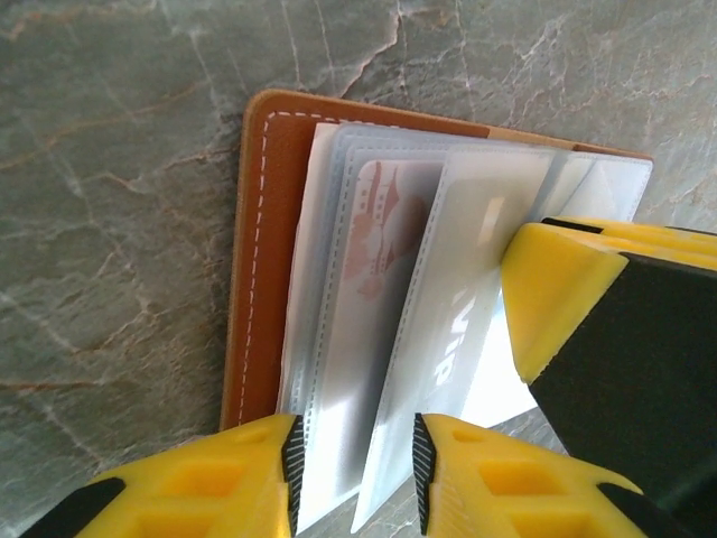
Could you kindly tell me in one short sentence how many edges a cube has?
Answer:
A cube has twelve edges.
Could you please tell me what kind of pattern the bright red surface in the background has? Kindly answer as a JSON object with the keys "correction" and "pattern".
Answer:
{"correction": "The surface is not bright red; it is greyish green.", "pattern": "marble-like, with pale and brownish veins"}
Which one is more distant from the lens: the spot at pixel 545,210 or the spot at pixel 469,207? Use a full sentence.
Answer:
Depth comparison of the spot at pixel 545,210 and the spot at pixel 469,207: the farther is the spot at pixel 545,210.
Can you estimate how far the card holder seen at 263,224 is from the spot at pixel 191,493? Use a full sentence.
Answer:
Taking depth into account, the spot at pixel 191,493 and the card holder seen at 263,224 are 4.5 cm apart.
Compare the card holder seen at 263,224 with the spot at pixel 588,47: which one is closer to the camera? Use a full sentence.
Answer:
Between the card holder seen at 263,224 and the spot at pixel 588,47, the one closer to the camera is the card holder seen at 263,224.
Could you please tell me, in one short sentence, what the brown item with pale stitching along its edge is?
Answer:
It is an open card holder with clear plastic sleeves inside.
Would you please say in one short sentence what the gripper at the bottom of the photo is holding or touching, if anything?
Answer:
Its jaws are open with clear plastic sleeves visible between them, but it isn't clear whether they are touching anything.
